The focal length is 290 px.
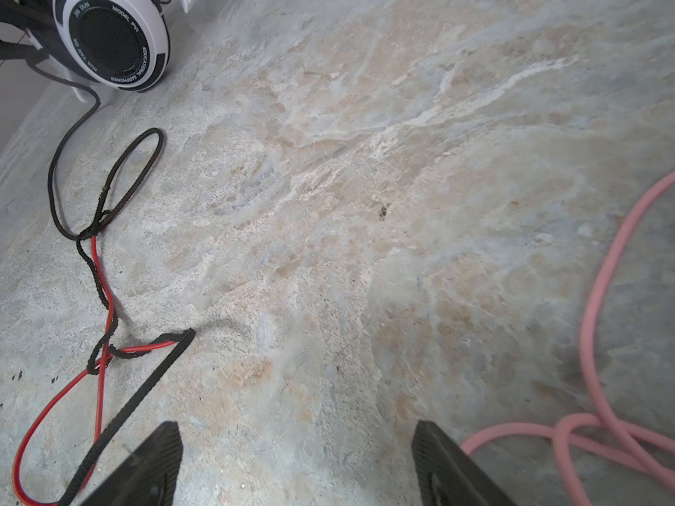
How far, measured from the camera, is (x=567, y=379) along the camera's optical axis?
0.14 m

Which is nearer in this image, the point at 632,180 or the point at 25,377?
the point at 632,180

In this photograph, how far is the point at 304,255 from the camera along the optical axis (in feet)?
0.62

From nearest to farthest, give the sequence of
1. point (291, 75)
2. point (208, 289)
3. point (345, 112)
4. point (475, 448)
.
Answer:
point (475, 448)
point (208, 289)
point (345, 112)
point (291, 75)

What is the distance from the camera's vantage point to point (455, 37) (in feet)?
0.74

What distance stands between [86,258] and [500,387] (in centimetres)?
32.0

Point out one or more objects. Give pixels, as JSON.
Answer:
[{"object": "pink cable", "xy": [593, 305]}]

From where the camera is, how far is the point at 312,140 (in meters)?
0.23

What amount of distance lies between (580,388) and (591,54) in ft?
0.56

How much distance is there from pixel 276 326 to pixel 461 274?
0.10m

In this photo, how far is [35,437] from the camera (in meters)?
0.18

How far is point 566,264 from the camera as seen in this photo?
0.503 ft

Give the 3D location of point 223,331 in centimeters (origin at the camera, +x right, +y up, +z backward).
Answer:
(-7.5, -4.8, -18.1)

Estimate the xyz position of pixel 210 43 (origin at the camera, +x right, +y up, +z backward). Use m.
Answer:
(-0.144, 0.218, -0.323)

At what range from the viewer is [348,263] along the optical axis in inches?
7.04

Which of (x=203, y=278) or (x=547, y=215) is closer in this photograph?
(x=547, y=215)

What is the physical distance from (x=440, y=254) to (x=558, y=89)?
11.2 centimetres

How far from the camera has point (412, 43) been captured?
237 mm
